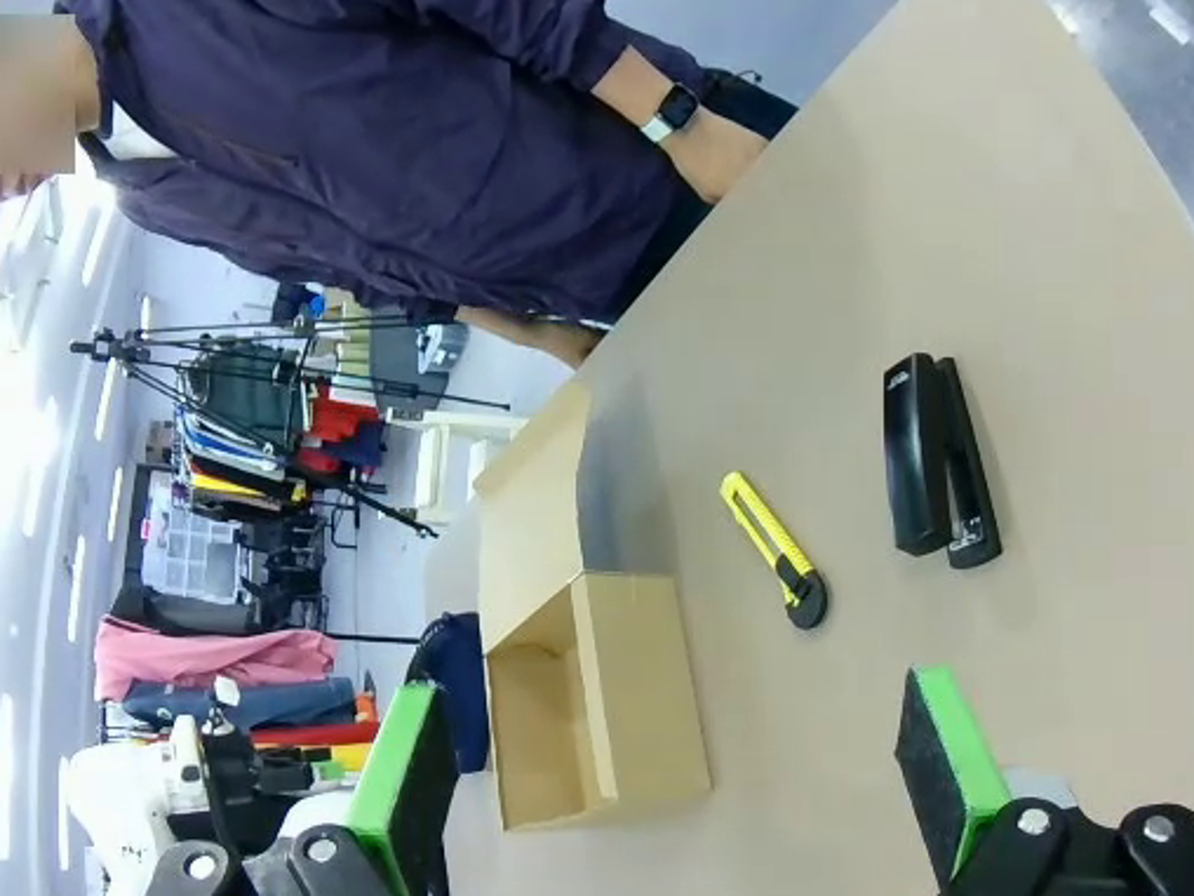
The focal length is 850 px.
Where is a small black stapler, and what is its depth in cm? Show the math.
Location: (934, 473)
Edge pixels: (903, 361), (954, 567)
Apparent size = sqrt((954 - 903)^2 + (567 - 361)^2) = 212 px
Actual size: about 11.7 cm
Distance from the camera = focal length * actual size / apparent size = 850 * 11.7 / 212 = 46.9 cm
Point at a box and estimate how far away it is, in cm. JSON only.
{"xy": [600, 739], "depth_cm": 60.6}
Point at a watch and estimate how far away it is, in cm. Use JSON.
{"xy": [678, 104], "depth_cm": 75.1}
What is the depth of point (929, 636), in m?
0.47
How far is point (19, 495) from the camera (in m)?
4.32
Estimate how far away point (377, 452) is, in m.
5.30
